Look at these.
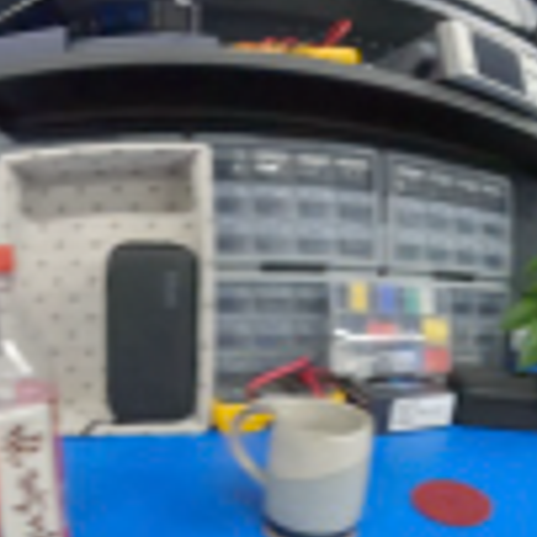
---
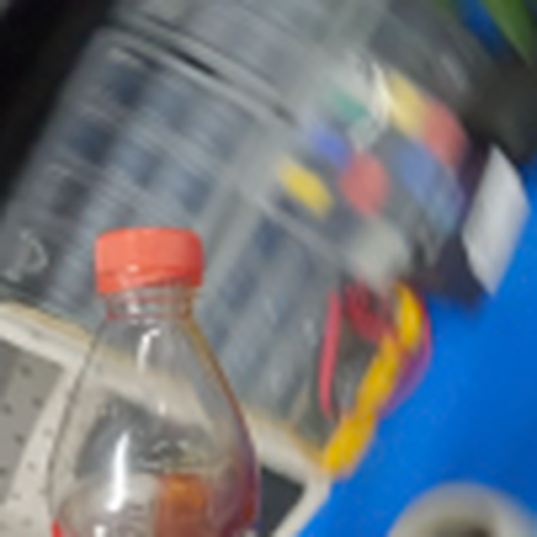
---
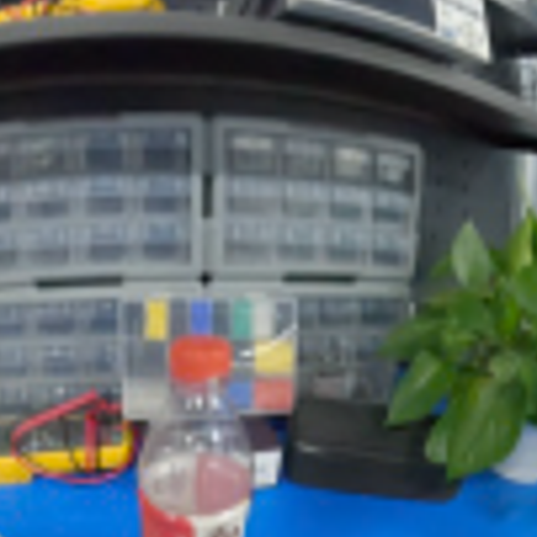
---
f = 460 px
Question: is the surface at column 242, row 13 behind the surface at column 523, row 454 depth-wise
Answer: no

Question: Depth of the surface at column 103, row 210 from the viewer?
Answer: 476 mm

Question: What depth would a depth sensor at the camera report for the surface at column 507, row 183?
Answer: 797 mm

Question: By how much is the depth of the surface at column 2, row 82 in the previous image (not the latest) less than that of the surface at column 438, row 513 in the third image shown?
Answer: 85 mm

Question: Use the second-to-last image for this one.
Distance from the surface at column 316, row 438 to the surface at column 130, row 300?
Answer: 355 mm

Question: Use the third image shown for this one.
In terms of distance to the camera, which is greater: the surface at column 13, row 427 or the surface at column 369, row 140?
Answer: the surface at column 369, row 140

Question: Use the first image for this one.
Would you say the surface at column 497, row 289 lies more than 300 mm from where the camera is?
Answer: yes

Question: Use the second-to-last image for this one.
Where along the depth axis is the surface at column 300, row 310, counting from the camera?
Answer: 475 mm

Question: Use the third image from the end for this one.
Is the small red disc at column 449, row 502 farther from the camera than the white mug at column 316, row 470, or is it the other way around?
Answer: the small red disc

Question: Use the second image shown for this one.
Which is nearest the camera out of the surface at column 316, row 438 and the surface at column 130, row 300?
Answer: the surface at column 130, row 300

